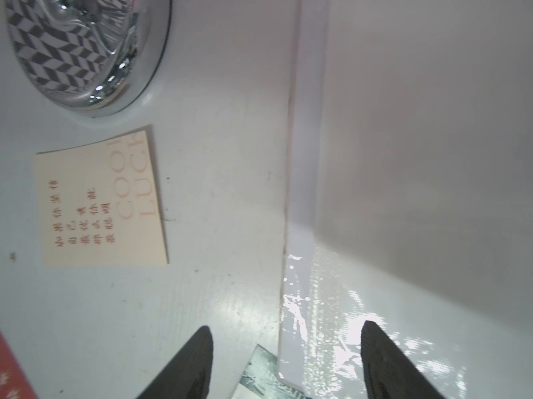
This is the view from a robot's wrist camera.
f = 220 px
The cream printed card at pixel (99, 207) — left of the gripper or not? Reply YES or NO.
YES.
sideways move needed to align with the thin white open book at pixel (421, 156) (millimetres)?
Just about 84 mm to the right.
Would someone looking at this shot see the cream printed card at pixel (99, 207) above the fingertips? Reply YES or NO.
YES.
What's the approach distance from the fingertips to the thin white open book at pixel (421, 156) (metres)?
0.065 m along the approach axis.
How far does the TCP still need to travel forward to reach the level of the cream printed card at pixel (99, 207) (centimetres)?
About 12.4 cm.
